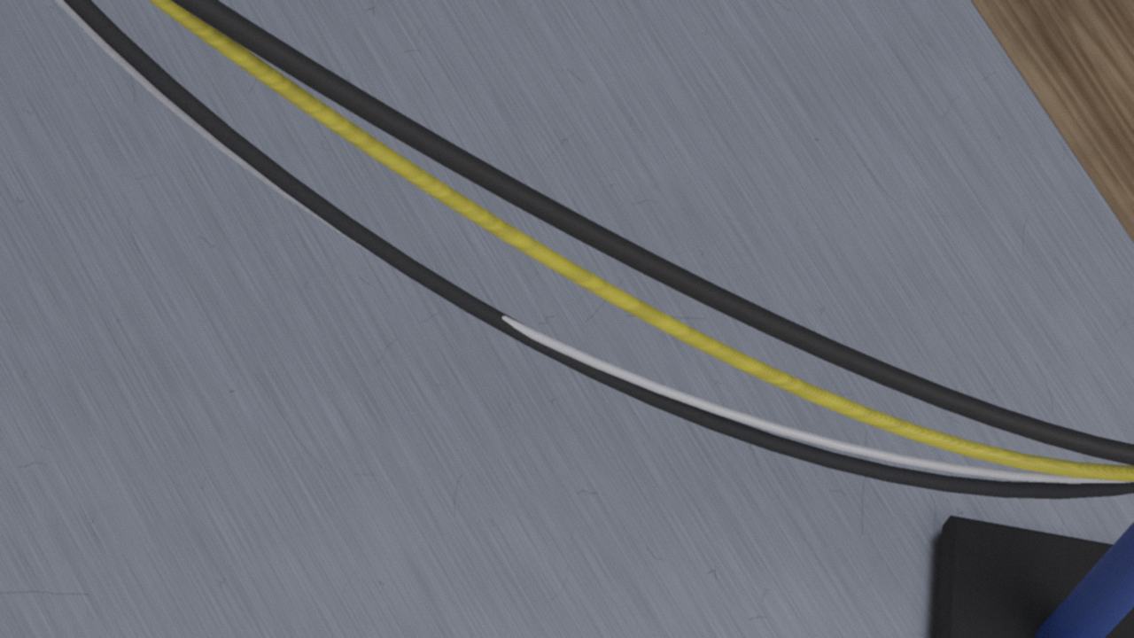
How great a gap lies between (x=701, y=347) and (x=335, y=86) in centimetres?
18.8

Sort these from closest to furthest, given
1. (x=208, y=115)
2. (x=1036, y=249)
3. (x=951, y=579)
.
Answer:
(x=208, y=115), (x=951, y=579), (x=1036, y=249)

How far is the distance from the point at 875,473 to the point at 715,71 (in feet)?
0.933

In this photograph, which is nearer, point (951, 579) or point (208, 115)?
point (208, 115)

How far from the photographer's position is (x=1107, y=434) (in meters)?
1.451

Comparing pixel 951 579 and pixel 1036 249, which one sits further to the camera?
pixel 1036 249

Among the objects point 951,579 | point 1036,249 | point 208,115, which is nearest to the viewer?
point 208,115

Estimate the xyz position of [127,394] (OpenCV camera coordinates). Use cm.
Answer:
(-17.1, 2.9, 136.6)

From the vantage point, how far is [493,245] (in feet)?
4.693

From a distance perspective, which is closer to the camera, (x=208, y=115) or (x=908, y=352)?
(x=208, y=115)

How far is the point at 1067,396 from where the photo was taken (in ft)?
4.774

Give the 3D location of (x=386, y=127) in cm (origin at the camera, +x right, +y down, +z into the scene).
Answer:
(-5.5, -5.9, 107.8)

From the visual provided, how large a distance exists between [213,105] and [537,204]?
35.0 cm

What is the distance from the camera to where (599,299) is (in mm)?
1429

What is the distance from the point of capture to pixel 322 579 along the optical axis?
1.349 meters

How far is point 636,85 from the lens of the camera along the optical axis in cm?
147.9

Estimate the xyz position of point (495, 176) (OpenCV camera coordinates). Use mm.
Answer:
(-22, -45, 1103)

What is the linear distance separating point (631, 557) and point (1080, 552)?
0.182m

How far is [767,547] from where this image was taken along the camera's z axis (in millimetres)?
1395

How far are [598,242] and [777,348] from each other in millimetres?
319

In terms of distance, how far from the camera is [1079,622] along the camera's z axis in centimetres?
134.4

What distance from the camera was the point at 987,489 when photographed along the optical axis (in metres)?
1.265

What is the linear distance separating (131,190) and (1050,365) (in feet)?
1.266
